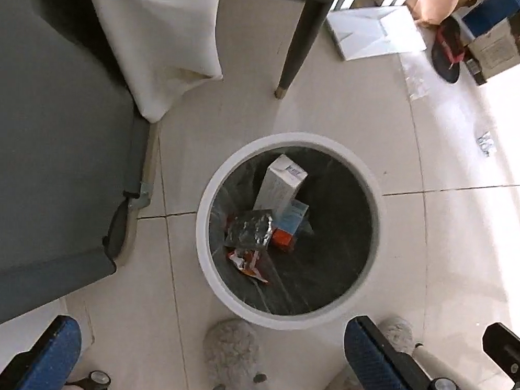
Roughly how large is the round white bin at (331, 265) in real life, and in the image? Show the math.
Real size ≈ 25.5 cm
Edge pixels: (289, 132), (289, 329)
Size in pixels = 329 − 132 = 197 px
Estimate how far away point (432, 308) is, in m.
0.64
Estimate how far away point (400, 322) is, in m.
0.64
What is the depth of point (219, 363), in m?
0.61
